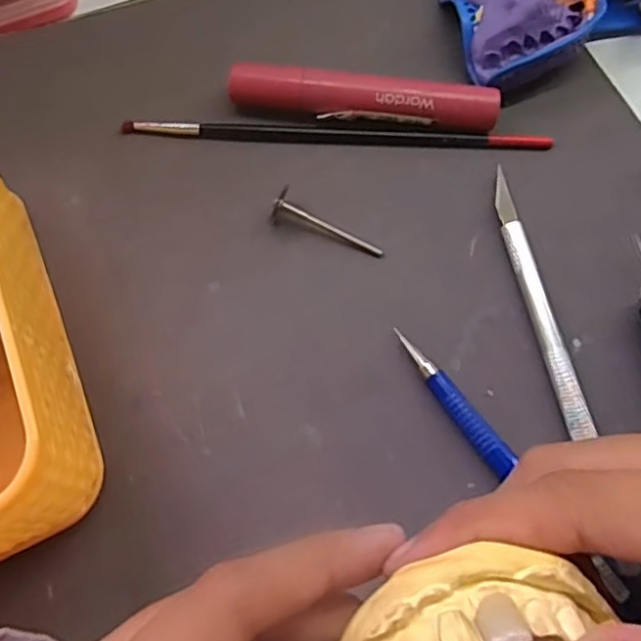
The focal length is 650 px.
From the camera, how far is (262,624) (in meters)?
0.141

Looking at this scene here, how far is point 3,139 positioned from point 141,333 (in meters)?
0.107

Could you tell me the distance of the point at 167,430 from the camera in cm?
22.0

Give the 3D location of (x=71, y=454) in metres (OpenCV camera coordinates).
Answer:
(-0.070, 0.036, 0.188)

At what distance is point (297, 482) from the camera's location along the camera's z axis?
21.9 centimetres

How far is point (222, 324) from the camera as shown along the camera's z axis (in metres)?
0.235

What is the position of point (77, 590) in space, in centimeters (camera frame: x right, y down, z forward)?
(-7.4, 8.0, 20.9)

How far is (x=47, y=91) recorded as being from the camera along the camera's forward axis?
269 millimetres

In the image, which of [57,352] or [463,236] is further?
[463,236]

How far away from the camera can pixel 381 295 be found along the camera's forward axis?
0.774 feet

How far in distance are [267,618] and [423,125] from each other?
0.185 m

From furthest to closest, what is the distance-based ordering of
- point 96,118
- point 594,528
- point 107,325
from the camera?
point 96,118, point 107,325, point 594,528

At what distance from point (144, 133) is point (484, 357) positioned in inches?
6.27

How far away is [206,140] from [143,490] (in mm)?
133

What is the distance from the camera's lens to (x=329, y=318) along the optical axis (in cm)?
23.4

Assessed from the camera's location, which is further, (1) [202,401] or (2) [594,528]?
(1) [202,401]

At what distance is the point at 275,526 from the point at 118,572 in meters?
0.049

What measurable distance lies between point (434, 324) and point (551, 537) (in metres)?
0.102

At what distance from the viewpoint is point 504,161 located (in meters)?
0.253

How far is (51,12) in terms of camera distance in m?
0.280

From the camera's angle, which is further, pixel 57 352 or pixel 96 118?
pixel 96 118

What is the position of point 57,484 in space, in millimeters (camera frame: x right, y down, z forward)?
(-69, 42, 177)

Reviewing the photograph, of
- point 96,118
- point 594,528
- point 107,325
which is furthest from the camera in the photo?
point 96,118
